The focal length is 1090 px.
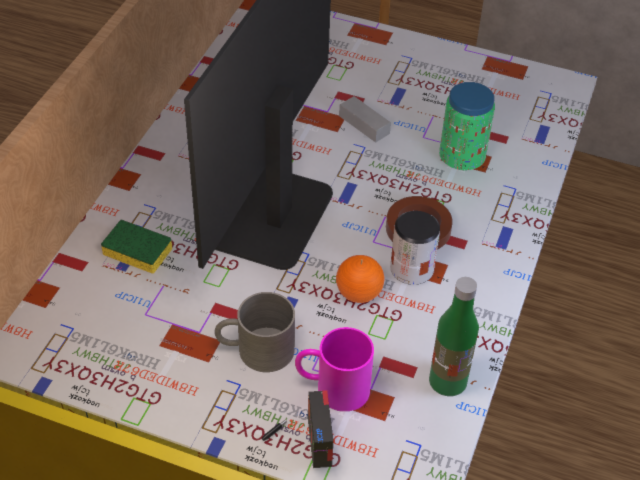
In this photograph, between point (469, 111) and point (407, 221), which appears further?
point (469, 111)

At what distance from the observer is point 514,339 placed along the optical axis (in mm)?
2633

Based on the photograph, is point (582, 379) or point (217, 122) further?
point (582, 379)

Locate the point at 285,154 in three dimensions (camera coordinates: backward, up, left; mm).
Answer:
(-1802, 141, 57)

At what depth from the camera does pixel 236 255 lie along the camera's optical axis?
186.2 cm

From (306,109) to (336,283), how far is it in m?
0.474

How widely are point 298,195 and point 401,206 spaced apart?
0.186 m

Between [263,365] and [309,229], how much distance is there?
30.6 cm

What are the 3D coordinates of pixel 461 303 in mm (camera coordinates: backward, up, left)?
(-1543, -90, -200)

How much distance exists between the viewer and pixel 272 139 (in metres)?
1.754

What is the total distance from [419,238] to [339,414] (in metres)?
0.313

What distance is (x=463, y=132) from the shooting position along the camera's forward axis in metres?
1.952

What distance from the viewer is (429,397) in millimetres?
1682

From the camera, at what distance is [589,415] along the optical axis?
98.06 inches

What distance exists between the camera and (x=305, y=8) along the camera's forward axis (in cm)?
176.8

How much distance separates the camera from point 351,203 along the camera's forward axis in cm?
196.0

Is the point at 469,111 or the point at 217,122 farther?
the point at 469,111
